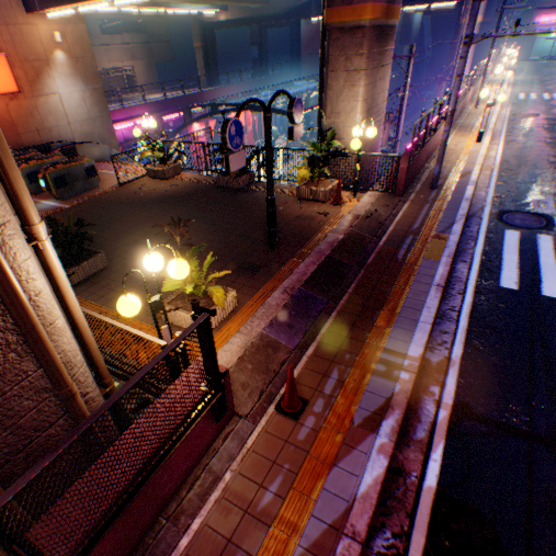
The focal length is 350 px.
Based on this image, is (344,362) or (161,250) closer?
(344,362)

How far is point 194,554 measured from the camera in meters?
3.53

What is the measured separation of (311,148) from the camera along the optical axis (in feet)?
37.7

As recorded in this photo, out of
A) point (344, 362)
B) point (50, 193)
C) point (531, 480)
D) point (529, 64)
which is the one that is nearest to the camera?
point (531, 480)

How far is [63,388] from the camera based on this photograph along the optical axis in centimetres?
366

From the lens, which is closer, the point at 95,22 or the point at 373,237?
the point at 373,237

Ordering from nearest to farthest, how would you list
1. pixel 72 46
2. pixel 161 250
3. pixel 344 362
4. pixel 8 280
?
1. pixel 8 280
2. pixel 344 362
3. pixel 161 250
4. pixel 72 46

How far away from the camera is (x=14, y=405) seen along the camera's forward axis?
3.52 meters

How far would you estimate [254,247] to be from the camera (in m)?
9.20

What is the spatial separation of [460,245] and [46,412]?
983cm

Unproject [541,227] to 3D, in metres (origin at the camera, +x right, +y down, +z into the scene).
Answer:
(7.29, -1.35, 10.48)

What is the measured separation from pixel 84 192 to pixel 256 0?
118 feet

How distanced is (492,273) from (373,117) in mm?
7191

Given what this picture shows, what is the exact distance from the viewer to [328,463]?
14.5ft

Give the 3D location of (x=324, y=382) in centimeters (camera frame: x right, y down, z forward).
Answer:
(72, 168, 556)

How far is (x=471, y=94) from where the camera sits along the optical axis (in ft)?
89.4

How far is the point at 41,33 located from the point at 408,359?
23.2 m

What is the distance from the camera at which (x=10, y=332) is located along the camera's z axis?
335cm

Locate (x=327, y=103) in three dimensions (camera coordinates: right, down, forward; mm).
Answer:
(1569, -5690, 12177)

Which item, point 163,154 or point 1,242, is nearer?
point 1,242

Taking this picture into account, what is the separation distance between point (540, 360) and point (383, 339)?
2570mm

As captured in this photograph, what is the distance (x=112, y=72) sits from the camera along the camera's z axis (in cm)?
5040

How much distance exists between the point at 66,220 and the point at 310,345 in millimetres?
9574
